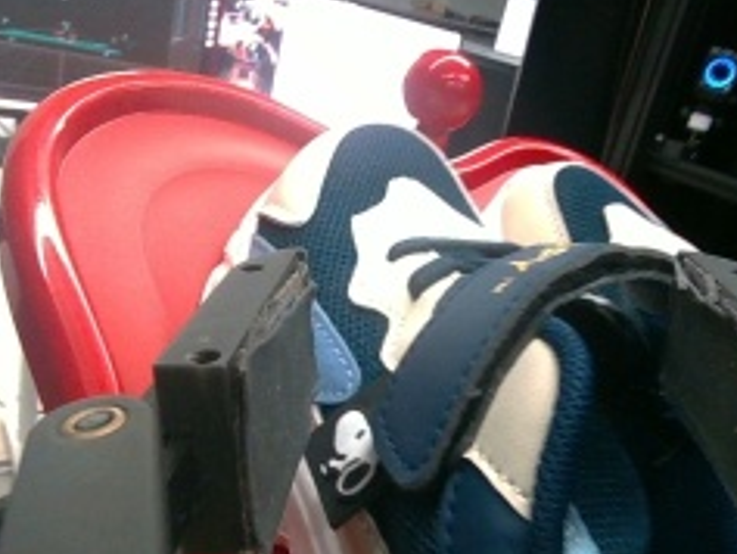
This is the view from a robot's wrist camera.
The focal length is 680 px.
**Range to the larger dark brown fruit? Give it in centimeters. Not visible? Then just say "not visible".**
not visible

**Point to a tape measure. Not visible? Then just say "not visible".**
not visible

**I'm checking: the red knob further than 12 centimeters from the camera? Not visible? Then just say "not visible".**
Yes.

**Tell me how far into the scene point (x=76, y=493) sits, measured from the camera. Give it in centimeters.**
6.4 centimeters.

